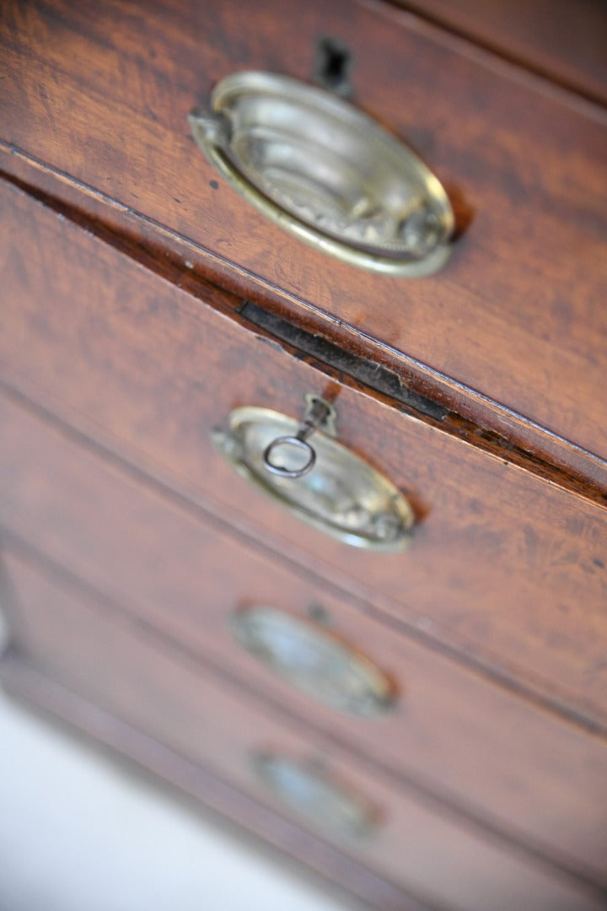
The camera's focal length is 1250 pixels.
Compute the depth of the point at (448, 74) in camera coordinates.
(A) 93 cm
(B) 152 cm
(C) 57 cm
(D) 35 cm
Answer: D
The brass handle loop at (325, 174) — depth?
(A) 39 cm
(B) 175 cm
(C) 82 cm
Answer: A
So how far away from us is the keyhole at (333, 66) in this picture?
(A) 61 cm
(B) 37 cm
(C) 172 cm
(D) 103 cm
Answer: B
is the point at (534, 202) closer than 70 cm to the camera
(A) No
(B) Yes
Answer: B
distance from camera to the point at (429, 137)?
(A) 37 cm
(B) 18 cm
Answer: A
